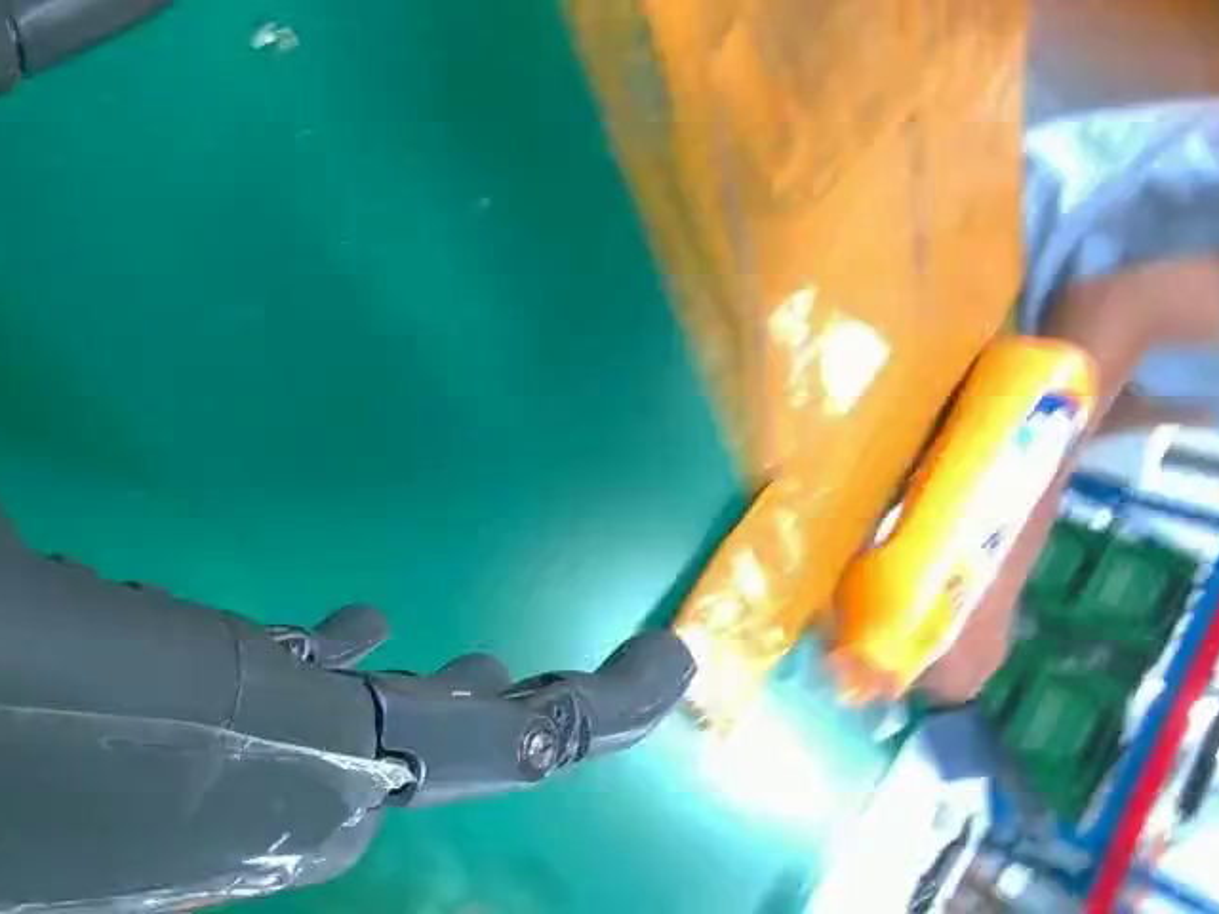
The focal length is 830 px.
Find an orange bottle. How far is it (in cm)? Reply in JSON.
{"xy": [911, 589], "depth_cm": 51.9}
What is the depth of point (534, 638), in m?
0.366
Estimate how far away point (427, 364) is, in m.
0.286
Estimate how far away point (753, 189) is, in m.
0.378
